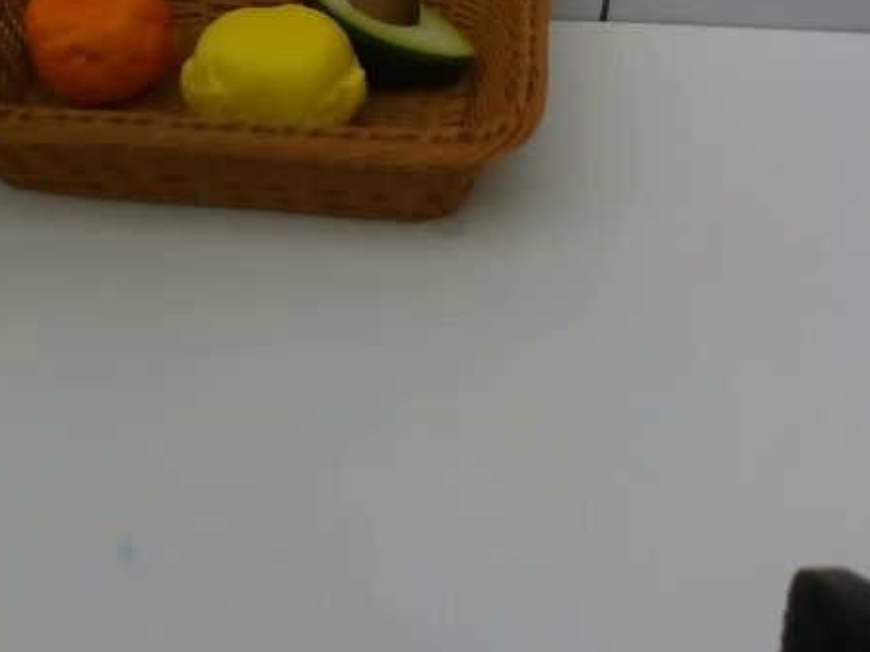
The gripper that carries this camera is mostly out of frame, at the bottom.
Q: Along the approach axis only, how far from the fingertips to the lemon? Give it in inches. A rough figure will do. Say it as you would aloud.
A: Seventeen inches
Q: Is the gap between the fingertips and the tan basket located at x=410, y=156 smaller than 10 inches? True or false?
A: False
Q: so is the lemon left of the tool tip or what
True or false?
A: True
